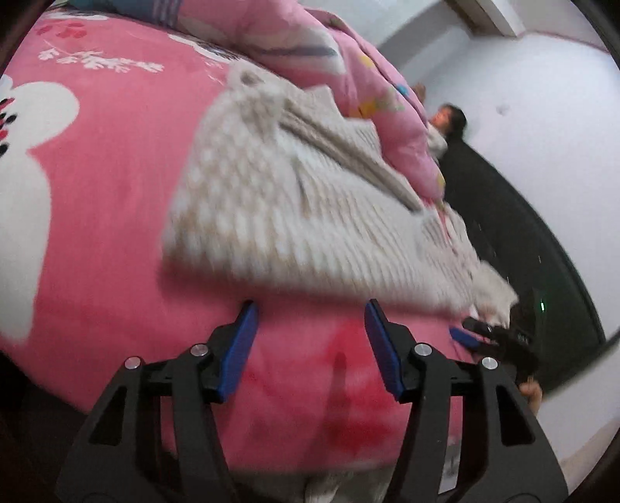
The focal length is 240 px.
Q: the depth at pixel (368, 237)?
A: 204 millimeters
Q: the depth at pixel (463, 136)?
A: 1232 millimeters
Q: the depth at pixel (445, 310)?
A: 277 millimeters
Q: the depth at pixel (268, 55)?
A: 505 millimeters
